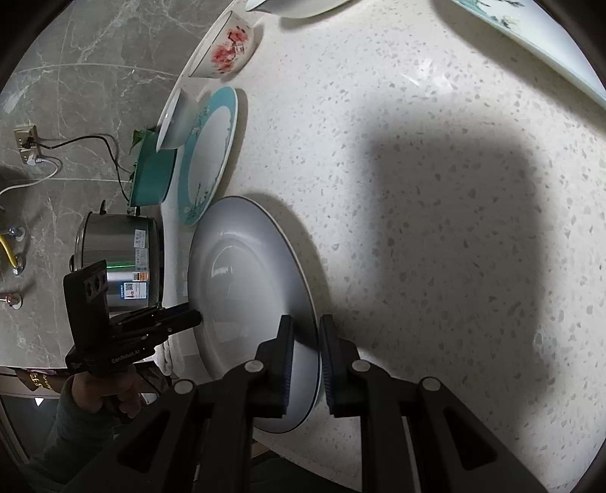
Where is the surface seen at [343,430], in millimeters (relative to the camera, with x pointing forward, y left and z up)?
(113, -24, -103)

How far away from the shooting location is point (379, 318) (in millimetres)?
102

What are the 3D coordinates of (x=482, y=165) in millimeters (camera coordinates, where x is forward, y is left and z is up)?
(66, -71, 39)

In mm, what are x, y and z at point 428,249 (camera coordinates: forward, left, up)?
(86, -52, 5)

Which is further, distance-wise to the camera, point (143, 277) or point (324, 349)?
point (143, 277)

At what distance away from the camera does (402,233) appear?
0.309 feet

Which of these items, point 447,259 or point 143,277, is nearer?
point 447,259

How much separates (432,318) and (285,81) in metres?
0.20

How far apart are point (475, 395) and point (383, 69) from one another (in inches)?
6.68

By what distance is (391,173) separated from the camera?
0.318 ft

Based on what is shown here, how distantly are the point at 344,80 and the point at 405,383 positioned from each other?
0.540ft

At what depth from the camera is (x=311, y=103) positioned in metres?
0.13

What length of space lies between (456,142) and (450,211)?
3.1cm

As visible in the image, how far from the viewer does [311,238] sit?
0.13m

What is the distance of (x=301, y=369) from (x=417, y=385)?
0.08m

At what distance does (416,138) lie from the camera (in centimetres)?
8.6

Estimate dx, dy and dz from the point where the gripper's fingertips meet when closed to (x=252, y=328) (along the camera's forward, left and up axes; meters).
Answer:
(0.038, 0.040, -0.014)

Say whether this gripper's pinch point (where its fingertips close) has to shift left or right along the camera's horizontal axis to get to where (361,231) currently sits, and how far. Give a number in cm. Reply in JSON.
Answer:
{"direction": "right", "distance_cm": 2.7}

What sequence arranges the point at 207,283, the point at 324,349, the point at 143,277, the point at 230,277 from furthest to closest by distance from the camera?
the point at 143,277
the point at 207,283
the point at 230,277
the point at 324,349

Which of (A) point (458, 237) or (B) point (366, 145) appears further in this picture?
(B) point (366, 145)

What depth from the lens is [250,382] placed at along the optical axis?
70 millimetres

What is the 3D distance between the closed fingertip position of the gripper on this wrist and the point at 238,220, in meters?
0.09

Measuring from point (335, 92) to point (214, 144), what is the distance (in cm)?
18.7

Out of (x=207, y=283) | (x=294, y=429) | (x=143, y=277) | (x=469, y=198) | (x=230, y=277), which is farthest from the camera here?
(x=143, y=277)

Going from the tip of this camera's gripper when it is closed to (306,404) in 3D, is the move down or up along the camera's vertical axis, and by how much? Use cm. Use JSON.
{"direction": "down", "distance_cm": 5.2}

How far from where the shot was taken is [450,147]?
0.07 m

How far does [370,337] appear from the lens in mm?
105
